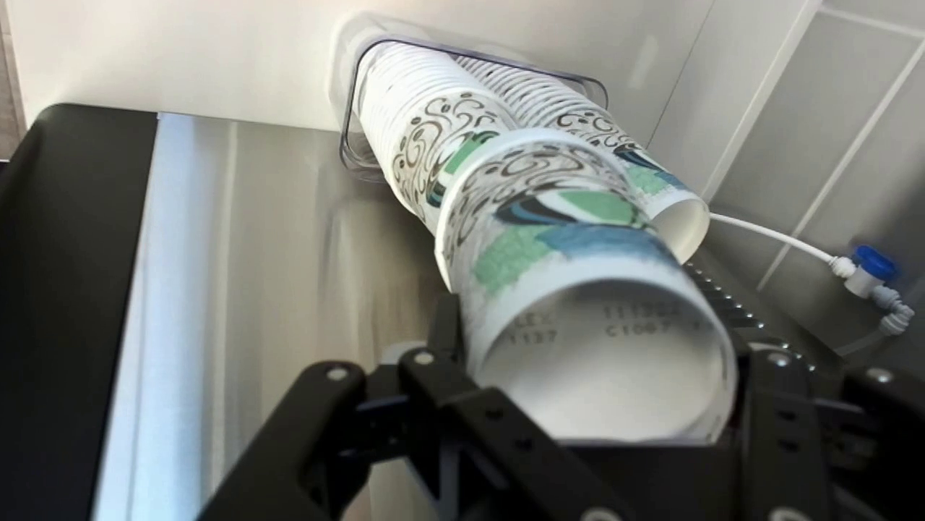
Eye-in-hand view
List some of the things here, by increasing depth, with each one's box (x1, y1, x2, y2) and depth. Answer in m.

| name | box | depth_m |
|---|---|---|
| stainless steel machine | [0, 105, 843, 520] | 0.274 |
| blue plastic valve | [853, 245, 897, 282] | 0.435 |
| clear plastic container | [328, 13, 608, 182] | 0.437 |
| white plastic tube | [834, 329, 887, 357] | 0.449 |

